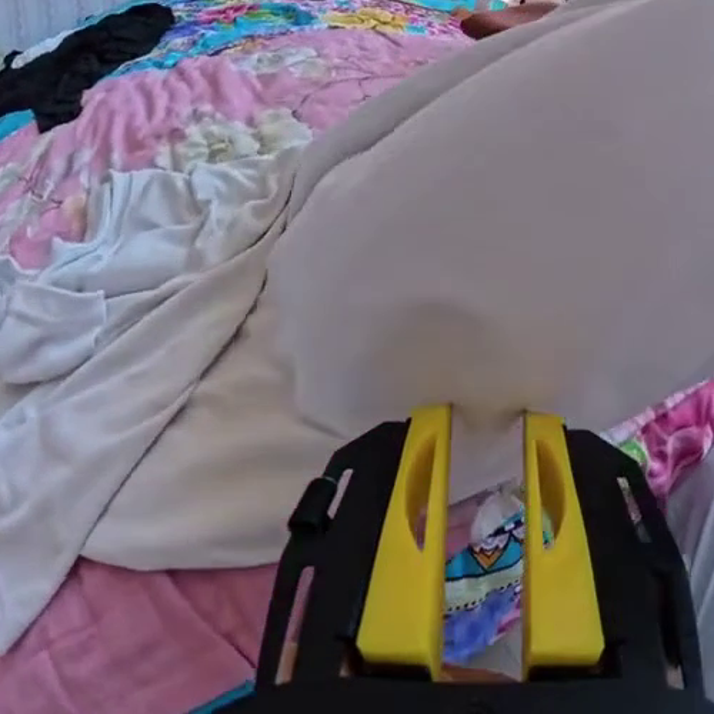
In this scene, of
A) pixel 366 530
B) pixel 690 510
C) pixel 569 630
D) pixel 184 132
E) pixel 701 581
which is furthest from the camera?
pixel 184 132

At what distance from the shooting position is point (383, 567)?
2.81 inches

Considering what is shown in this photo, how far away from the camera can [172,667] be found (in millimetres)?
190

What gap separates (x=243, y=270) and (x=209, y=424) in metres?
0.12

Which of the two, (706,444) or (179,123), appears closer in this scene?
(706,444)

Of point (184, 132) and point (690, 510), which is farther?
point (184, 132)

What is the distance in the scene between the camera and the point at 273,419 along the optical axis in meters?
0.26

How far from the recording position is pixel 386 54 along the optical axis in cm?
60.5

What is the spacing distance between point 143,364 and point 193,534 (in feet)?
0.40

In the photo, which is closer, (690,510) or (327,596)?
(327,596)

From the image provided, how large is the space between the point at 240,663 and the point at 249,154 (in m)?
0.46

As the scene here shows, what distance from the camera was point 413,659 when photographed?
0.179ft

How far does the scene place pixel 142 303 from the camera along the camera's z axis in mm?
292

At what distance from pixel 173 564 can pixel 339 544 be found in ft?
0.62

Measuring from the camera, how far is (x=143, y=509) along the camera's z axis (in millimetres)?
228

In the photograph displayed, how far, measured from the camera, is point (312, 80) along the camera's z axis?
52.6 centimetres

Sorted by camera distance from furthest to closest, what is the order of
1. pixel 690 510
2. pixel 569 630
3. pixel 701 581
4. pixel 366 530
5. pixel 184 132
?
pixel 184 132, pixel 690 510, pixel 701 581, pixel 366 530, pixel 569 630

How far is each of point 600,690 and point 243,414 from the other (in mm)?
248

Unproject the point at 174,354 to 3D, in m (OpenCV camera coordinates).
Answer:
(-0.132, -0.004, 0.285)

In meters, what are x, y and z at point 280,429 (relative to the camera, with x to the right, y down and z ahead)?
(-0.049, 0.043, 0.252)

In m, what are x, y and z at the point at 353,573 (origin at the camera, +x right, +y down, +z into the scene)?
(-0.003, 0.041, 0.071)

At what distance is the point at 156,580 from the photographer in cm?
21.0

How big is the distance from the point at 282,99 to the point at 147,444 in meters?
0.47
